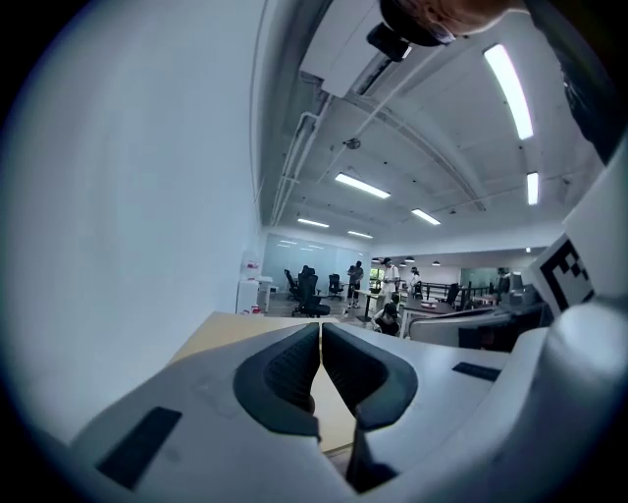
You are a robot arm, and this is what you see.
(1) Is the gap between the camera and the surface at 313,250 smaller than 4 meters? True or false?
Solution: False.
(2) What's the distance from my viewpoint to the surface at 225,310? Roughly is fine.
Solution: It's about 1.3 meters away.
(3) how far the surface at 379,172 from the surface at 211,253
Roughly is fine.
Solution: I get 3.6 meters.
